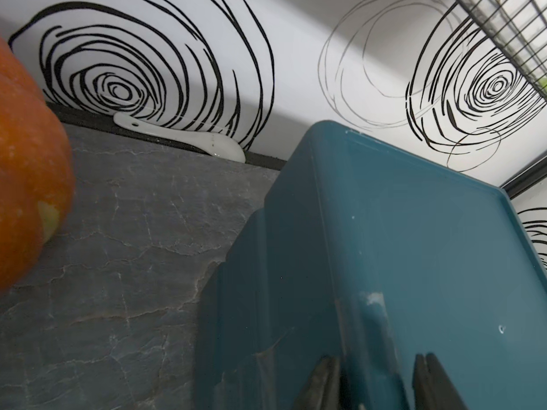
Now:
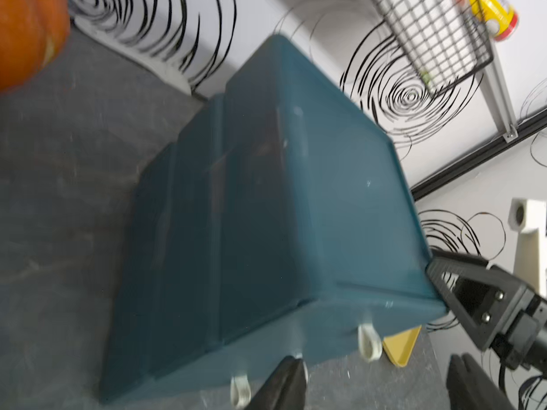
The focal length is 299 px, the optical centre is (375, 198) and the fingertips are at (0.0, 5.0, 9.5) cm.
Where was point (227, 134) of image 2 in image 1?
[273, 306]
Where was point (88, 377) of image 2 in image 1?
out of view
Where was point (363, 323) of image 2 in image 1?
out of view
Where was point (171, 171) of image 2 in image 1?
[222, 325]
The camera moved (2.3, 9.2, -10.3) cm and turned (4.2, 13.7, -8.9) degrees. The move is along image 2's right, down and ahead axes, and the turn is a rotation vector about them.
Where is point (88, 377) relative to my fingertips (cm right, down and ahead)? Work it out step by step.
Same point in image 1: out of view, so can't triangulate
Depth ≈ 22.5 cm
Right of the camera ≈ -21.7 cm
Down from the camera ≈ 12.7 cm
Offset = (right, down, depth) - fingertips = (-21.7, 12.7, 22.5) - (0.0, 5.0, 9.5) = (-21.7, 7.7, 13.0) cm
Would the fingertips close on that exact spot? no
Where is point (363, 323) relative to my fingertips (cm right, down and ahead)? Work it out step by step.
Same point in image 1: out of view, so can't triangulate
Depth ≈ 20.7 cm
Right of the camera ≈ -0.8 cm
Down from the camera ≈ 8.1 cm
Offset = (right, down, depth) - fingertips = (-0.8, 8.1, 20.7) - (0.0, 5.0, 9.5) = (-0.8, 3.1, 11.2) cm
Would the fingertips close on that exact spot? no
